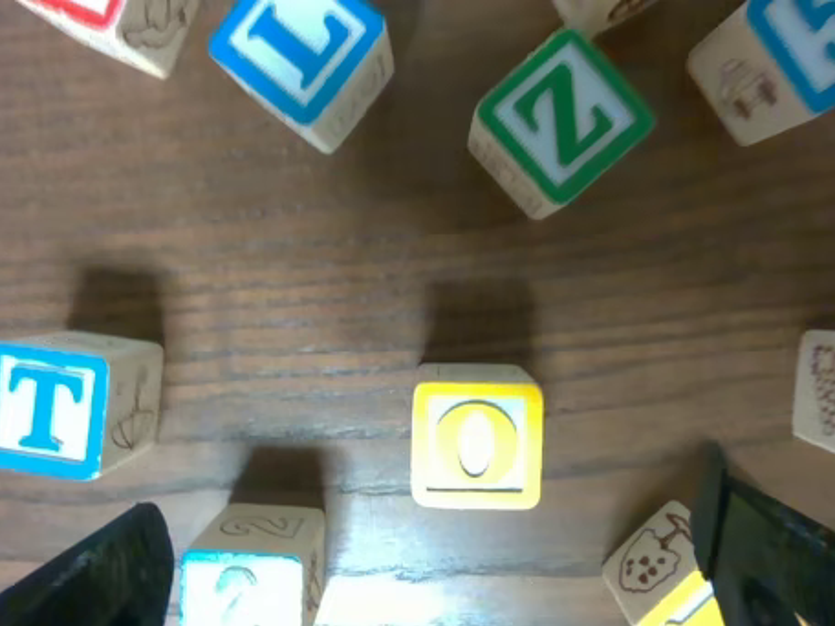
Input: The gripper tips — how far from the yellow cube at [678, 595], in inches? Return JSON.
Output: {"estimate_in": 3.2}
